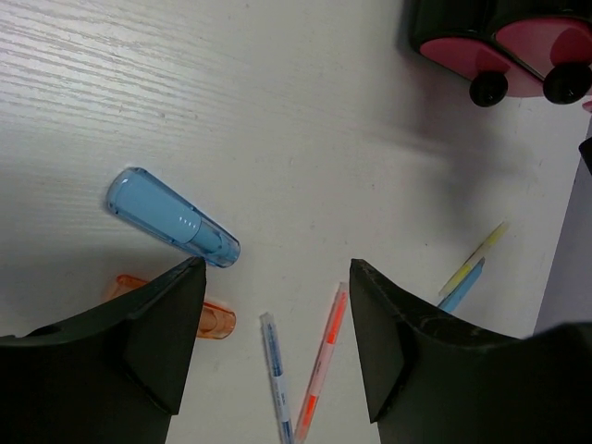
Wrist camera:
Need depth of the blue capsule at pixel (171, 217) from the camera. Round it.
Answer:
That's 0.20 meters.
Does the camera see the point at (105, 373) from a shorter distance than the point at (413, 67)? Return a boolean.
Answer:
true
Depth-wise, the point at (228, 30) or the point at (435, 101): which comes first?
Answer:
Pretty sure it's the point at (228, 30).
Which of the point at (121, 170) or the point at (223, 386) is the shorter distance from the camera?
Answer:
The point at (121, 170), I think.
